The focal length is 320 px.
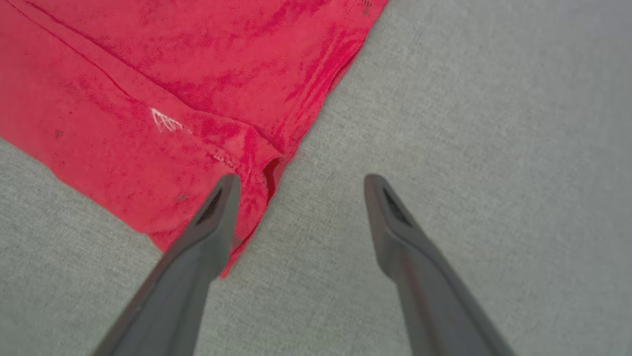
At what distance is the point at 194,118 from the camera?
17.5 centimetres

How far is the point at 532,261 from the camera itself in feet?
0.718

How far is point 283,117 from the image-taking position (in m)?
0.187

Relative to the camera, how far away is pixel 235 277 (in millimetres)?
181

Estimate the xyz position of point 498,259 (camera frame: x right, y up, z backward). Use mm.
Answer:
(120, -53, -213)

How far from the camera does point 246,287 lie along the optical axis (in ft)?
0.599

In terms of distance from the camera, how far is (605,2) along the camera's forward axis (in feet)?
0.891

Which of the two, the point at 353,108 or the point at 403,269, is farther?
the point at 353,108

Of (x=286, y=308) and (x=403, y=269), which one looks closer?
(x=403, y=269)

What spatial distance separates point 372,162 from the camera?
19.9cm

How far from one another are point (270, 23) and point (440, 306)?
0.184 m

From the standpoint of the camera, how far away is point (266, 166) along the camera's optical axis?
0.181m

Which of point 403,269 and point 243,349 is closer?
point 403,269

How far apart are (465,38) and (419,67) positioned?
46mm

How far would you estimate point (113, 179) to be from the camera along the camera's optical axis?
6.73 inches

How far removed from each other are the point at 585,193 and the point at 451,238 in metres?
0.117

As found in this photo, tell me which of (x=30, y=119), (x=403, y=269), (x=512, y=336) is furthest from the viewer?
(x=512, y=336)

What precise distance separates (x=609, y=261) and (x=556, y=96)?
12.7 cm

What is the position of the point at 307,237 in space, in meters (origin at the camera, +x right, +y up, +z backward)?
(-0.006, -0.035, -0.189)

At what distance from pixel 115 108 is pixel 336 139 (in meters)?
0.131

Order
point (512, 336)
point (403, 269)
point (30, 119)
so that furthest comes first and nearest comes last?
point (512, 336), point (30, 119), point (403, 269)

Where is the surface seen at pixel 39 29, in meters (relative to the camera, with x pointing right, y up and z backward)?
(-0.163, 0.087, -0.166)

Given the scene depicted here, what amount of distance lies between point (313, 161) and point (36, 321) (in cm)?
18.5
